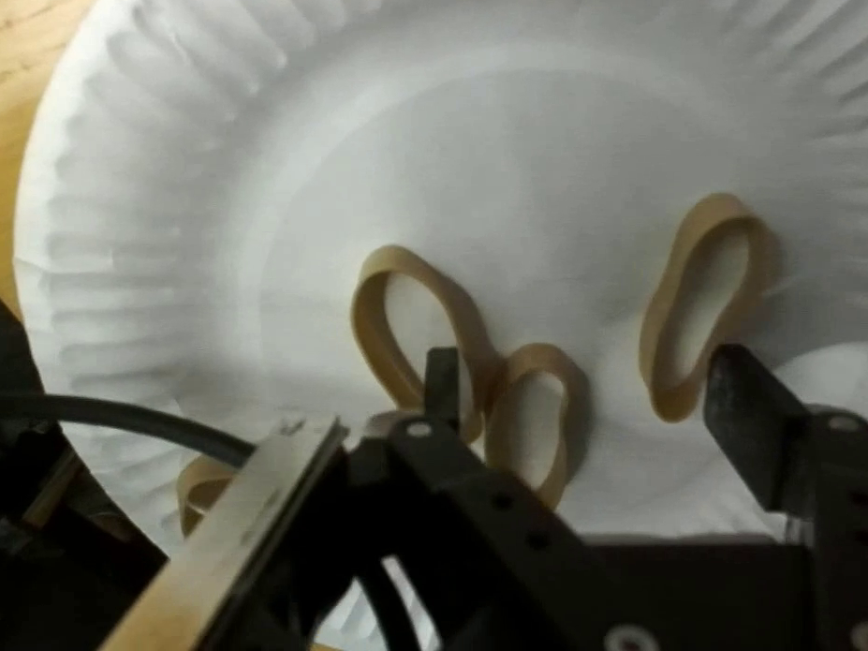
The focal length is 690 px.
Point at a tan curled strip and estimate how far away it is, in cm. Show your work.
Position in the image: (698, 310)
Endpoints: (650, 397), (747, 210)
Size in pixels = √((747 − 650)² + (397 − 210)²) = 211 px
True size ≈ 5.2 cm
Depth = focal length × true size / size in pixels = 690 × 5.2 / 211 = 17.0 cm
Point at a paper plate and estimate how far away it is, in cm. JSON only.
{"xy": [298, 120], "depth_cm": 14.2}
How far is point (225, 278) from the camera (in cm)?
16.1
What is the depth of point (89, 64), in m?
0.130
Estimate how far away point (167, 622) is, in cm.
7.9
